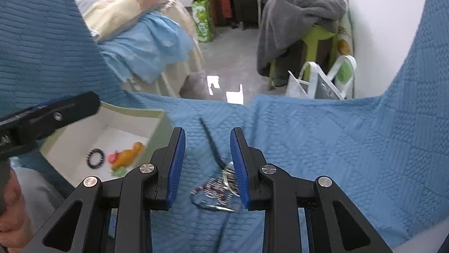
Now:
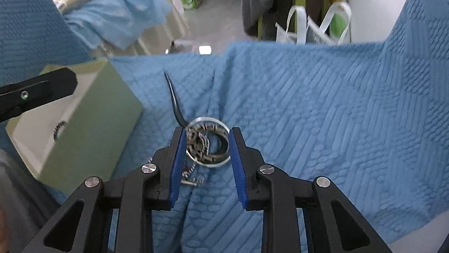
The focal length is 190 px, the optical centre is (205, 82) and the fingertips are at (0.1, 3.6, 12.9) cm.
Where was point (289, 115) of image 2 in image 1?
[301, 159]
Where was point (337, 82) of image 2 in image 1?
[339, 132]
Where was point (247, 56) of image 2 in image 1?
[270, 110]
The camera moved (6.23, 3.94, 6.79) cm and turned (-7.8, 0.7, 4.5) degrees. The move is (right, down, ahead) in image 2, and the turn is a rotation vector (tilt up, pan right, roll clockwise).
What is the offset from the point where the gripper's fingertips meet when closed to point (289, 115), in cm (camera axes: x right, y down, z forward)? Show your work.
In image 1: (301, 159)
Lens distortion: too large to triangulate
Estimated depth ≈ 23.4 cm
Right of the camera ≈ 11.4 cm
Down from the camera ≈ 4.3 cm
From the fingertips = (right, down, depth) - fingertips = (11.4, 4.3, 23.4) - (0.1, 3.6, 12.9) = (11.3, 0.7, 10.5) cm
Between the fingers? no
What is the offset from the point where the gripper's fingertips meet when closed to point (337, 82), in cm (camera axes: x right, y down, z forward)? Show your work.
In image 1: (339, 132)
Lens distortion: too large to triangulate
Estimated depth ≈ 25.0 cm
Right of the camera ≈ 21.4 cm
Down from the camera ≈ -0.2 cm
From the fingertips = (right, down, depth) - fingertips = (21.4, -0.2, 25.0) - (0.1, 3.6, 12.9) = (21.3, -3.8, 12.1) cm
Between the fingers? no
